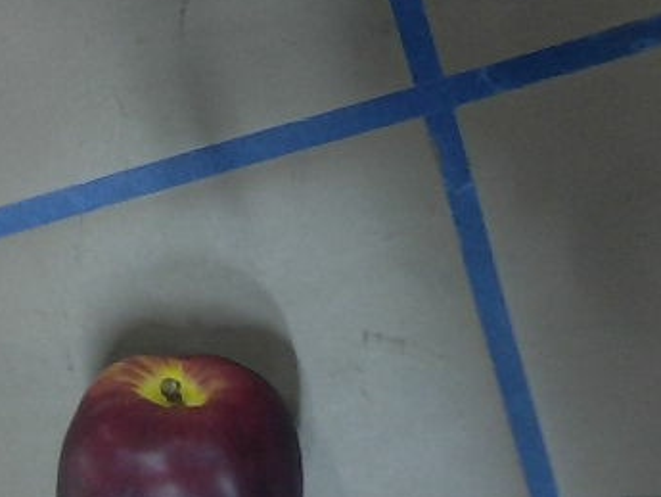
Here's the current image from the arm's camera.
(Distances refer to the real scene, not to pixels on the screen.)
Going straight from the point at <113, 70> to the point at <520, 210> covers 0.139 meters.
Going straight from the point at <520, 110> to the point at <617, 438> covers 0.118 meters.
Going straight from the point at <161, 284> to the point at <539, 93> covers 0.138 meters.
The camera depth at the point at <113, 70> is 0.280 meters.
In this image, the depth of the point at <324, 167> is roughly 0.289 meters.
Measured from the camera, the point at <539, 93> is 0.284 meters away.
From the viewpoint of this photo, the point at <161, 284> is 0.297 meters away.
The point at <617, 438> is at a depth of 0.313 meters.
